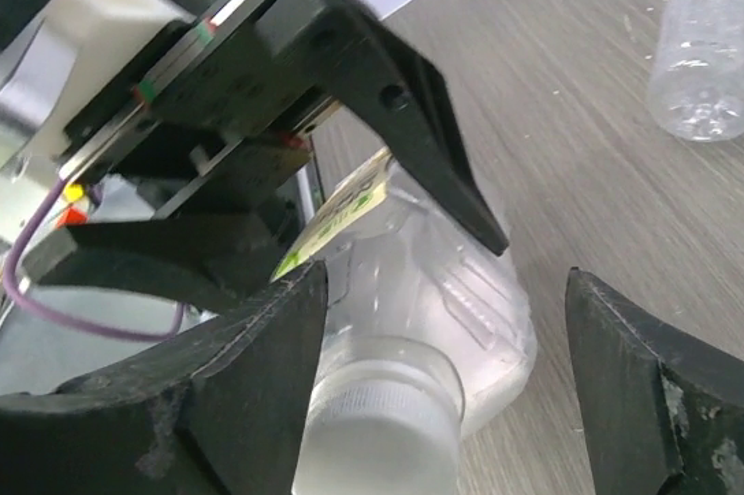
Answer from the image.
### If the robot picked up the wider bottle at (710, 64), would it need to carry it left or right to reach the cap at (376, 472)?
Left.

### If the gripper picked up the wider bottle, would it bring it closer to the camera or farther from the camera to place it at the cap at (376, 472)?
Closer.

